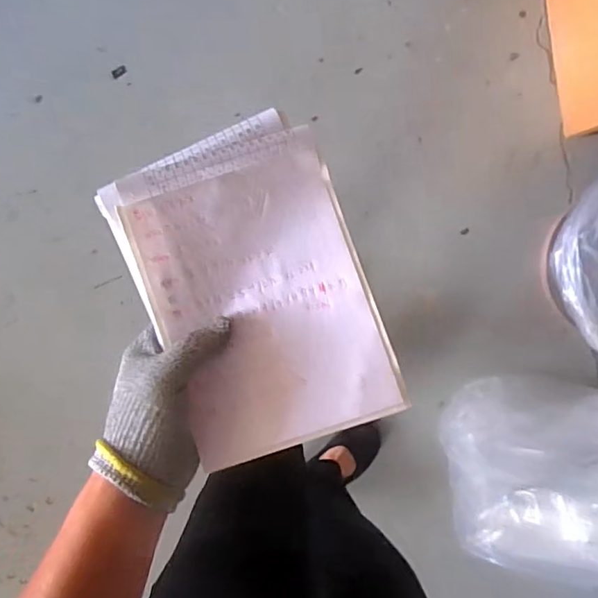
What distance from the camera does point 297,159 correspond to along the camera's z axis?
1.186 ft

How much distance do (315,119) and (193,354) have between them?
0.85m

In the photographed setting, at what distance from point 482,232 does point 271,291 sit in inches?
33.96

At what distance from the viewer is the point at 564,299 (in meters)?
1.00

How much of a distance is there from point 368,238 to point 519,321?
1.119 feet

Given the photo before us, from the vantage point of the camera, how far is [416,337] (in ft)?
3.80

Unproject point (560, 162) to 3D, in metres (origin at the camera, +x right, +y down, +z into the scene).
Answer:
(0.499, -0.263, 1.093)

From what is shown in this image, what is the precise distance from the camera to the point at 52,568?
30.9 cm

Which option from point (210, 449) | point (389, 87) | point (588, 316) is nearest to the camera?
point (210, 449)

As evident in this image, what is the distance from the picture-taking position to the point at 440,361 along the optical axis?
1156 millimetres

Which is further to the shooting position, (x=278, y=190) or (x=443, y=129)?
(x=443, y=129)

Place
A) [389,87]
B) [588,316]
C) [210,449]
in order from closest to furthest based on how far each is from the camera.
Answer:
[210,449], [588,316], [389,87]

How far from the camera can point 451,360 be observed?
3.785ft

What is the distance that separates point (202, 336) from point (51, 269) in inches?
37.70

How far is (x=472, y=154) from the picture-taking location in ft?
3.62

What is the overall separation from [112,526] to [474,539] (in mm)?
852

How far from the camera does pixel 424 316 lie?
1.16 metres

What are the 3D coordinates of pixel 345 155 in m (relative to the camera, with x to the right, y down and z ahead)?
(0.089, -0.287, 1.089)

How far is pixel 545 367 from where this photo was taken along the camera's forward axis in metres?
1.12

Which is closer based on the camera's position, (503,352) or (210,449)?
(210,449)

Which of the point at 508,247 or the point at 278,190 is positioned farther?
the point at 508,247

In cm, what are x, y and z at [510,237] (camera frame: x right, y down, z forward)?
(41.5, -12.2, 111.8)

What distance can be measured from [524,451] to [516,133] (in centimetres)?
59.7
